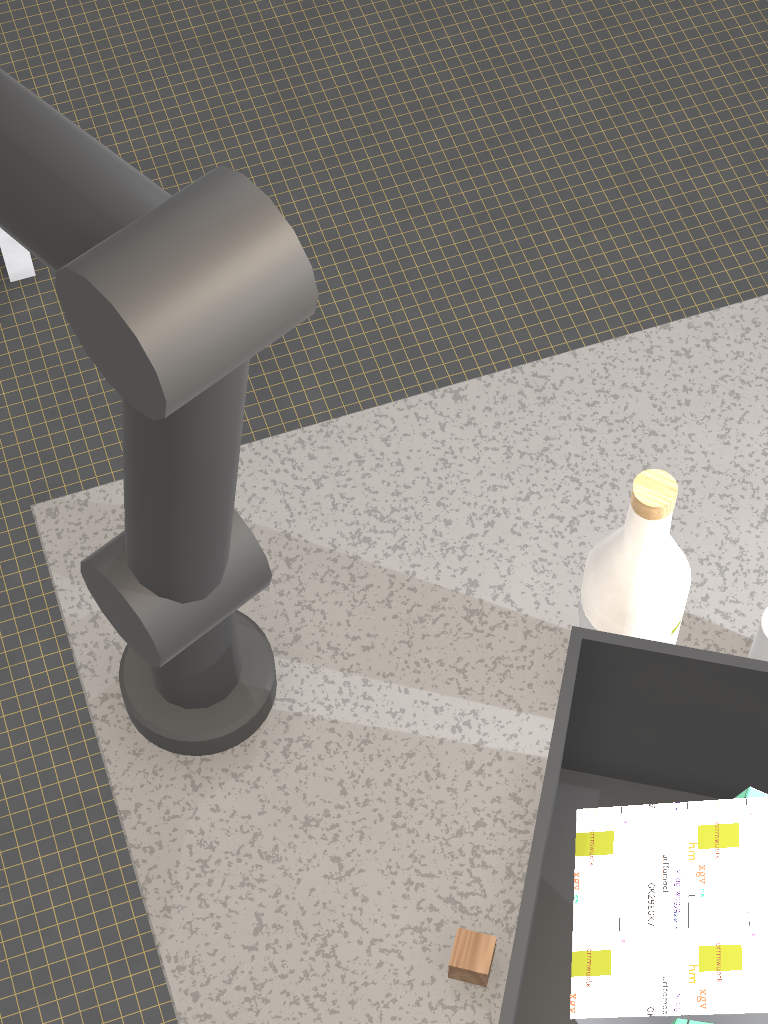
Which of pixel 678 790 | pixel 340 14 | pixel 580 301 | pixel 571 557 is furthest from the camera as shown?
pixel 340 14

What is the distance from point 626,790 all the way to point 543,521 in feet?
0.824

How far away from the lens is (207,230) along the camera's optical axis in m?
0.963

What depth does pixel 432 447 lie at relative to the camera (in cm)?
164.6

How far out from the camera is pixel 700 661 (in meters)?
1.292

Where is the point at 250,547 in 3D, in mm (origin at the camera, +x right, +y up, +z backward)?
(-94, -25, -1346)

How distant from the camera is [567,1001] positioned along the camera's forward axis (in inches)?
54.67

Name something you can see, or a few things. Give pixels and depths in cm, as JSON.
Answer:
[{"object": "cube", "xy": [472, 957], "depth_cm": 138.0}]

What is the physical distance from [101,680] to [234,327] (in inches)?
24.68

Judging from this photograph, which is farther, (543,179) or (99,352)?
(543,179)

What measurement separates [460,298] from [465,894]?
151.3cm

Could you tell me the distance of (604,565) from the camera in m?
1.340

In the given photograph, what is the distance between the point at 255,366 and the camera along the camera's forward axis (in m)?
2.761

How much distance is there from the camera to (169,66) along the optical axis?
3074 millimetres

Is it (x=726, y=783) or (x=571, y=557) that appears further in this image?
(x=571, y=557)

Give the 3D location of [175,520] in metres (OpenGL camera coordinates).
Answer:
(-0.130, -0.005, -1.191)

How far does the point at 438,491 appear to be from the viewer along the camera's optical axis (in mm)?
1623

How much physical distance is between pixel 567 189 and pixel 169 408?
203.9cm
